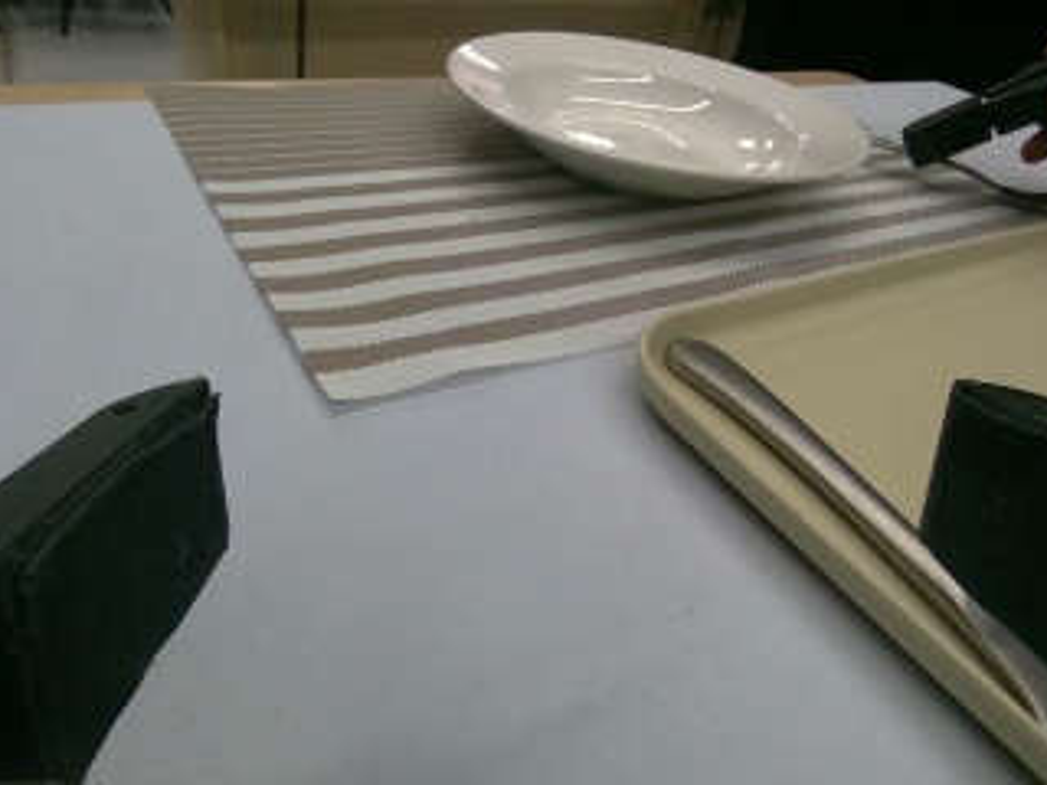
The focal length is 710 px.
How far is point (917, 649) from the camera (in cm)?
15.1
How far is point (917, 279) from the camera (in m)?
0.301
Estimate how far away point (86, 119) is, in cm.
32.8
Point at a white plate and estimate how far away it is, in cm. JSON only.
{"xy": [662, 122], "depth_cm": 41.3}
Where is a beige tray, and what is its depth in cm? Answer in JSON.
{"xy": [1045, 309], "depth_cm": 30.3}
